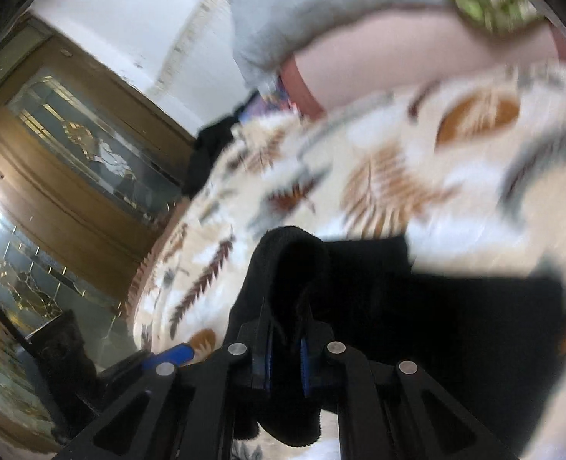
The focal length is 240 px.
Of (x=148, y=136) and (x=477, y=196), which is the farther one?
(x=148, y=136)

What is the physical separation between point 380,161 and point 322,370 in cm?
28.5

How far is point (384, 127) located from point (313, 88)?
0.266m

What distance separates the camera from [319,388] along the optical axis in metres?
0.060

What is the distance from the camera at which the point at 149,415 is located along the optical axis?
0.039m

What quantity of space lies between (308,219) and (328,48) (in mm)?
409

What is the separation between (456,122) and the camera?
8.89 inches

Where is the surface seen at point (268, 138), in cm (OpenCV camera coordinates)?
(-3.9, -23.9, 58.8)

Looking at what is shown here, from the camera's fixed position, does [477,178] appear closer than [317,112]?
Yes

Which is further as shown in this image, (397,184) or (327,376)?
(397,184)

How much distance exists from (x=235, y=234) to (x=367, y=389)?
15.40 inches

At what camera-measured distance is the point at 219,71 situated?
86.5 cm

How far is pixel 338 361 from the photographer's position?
0.216 feet

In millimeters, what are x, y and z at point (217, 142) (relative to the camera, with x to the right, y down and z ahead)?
(-240, -324, 807)

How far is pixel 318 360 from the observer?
70mm

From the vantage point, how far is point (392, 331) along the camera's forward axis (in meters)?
0.135

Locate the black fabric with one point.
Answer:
(297,269)

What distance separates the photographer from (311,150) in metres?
0.423
